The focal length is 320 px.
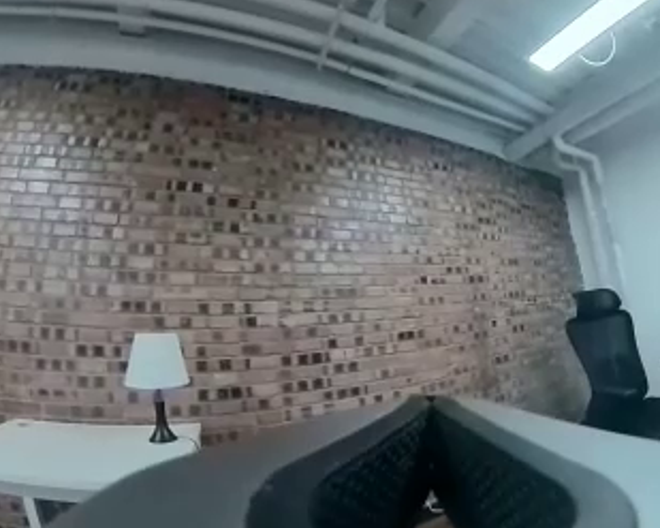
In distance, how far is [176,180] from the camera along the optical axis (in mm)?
1494

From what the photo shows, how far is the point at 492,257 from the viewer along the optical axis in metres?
2.007

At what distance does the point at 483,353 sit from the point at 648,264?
60.86 inches

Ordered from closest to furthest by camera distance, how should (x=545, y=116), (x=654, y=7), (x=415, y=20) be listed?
(x=654, y=7), (x=415, y=20), (x=545, y=116)

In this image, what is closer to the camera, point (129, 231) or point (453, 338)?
point (129, 231)

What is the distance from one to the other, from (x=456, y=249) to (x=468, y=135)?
98.2cm

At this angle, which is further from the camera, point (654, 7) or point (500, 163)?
point (500, 163)

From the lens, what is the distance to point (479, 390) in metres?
1.750

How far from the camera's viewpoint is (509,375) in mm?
1842

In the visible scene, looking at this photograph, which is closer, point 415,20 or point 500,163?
point 415,20

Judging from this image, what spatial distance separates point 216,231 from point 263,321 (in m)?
0.456

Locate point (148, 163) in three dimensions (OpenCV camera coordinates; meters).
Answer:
(-0.871, -0.447, 1.465)

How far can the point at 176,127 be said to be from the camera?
5.040 ft

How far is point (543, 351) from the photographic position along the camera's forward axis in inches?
78.17

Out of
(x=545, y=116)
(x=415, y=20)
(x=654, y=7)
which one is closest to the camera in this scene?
(x=654, y=7)

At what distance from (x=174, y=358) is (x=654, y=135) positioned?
10.876 ft

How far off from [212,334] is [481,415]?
145.5cm

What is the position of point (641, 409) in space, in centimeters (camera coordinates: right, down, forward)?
(157.2, 84.2, 112.2)

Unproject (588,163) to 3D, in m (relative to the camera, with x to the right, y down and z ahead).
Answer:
(2.109, -0.837, 2.022)

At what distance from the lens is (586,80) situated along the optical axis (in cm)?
189.0

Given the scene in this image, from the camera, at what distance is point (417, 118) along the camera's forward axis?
2049mm

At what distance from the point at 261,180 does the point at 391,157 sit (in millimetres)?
813

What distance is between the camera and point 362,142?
73.56 inches
